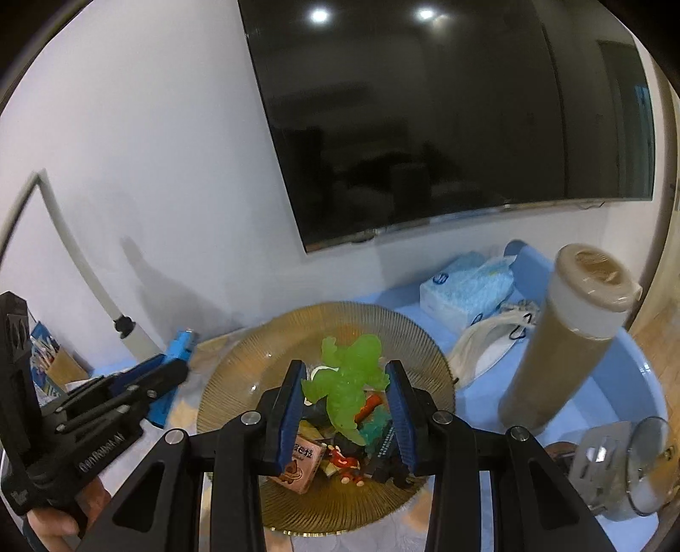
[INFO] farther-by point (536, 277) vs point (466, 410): 2 inches.
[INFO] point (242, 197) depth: 13 inches.
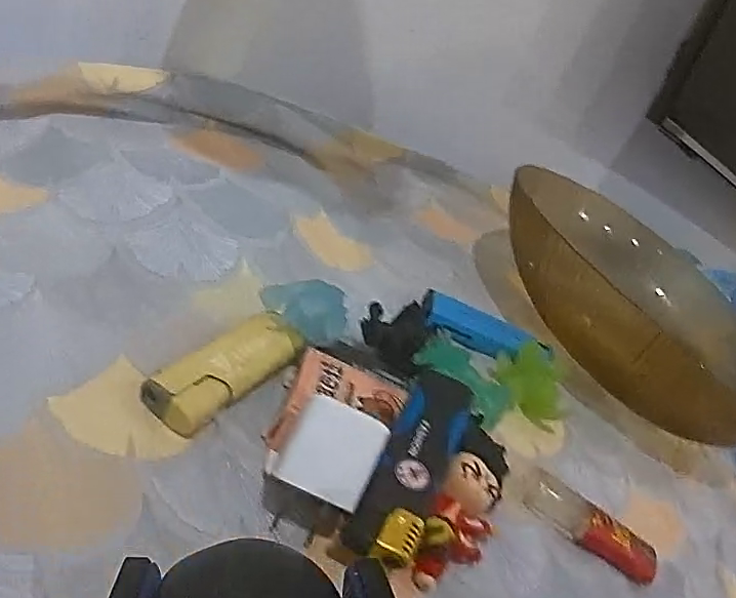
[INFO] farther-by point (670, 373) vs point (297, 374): 3 inches.
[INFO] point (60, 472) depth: 7 inches.
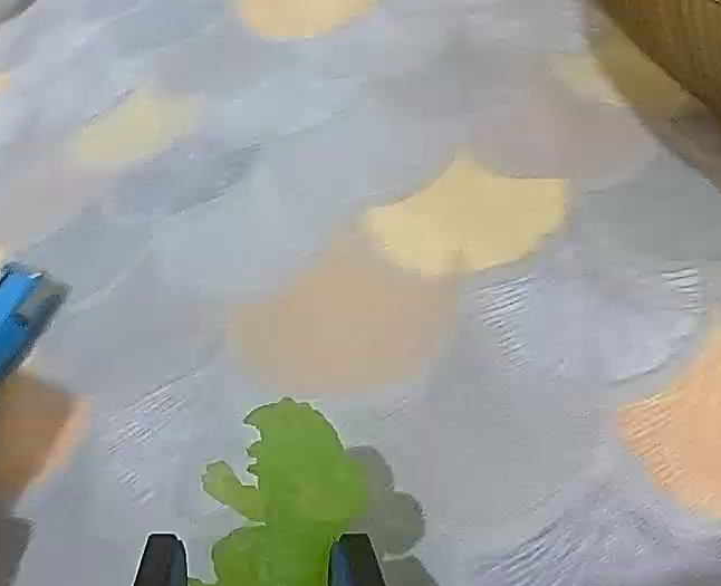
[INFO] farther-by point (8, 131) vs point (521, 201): 4 inches.
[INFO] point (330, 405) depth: 6 inches.
